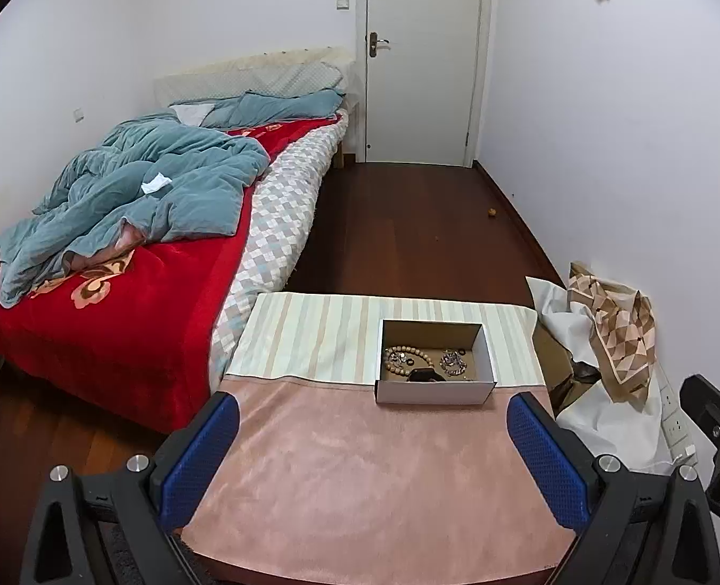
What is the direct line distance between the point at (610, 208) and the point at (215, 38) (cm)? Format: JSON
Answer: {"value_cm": 256.2}
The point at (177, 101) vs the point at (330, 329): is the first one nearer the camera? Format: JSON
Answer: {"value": false}
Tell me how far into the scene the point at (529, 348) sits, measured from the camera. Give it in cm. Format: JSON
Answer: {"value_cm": 56.0}
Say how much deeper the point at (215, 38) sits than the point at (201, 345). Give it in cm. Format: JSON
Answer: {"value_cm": 111.2}
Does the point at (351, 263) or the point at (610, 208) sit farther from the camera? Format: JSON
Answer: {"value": "point at (351, 263)"}
